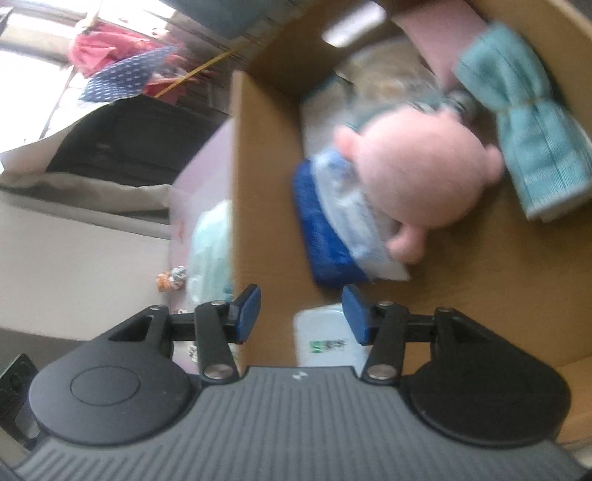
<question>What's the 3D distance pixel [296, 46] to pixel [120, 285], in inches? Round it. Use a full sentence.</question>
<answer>The estimated distance from pixel [120, 285] to pixel [296, 46] is 26 in.</answer>
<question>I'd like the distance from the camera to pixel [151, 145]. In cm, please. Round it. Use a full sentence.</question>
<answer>Looking through the camera, pixel [151, 145] is about 84 cm away.</answer>
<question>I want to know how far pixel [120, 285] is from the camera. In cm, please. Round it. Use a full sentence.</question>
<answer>Pixel [120, 285] is at a depth of 60 cm.</answer>
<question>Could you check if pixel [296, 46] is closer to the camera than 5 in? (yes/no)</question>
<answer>No</answer>
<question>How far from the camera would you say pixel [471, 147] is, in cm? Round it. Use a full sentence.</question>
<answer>Along the camera's viewing axis, pixel [471, 147] is 15 cm out.</answer>
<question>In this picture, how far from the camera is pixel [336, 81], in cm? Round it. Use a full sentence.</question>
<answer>The range from the camera to pixel [336, 81] is 28 cm.</answer>
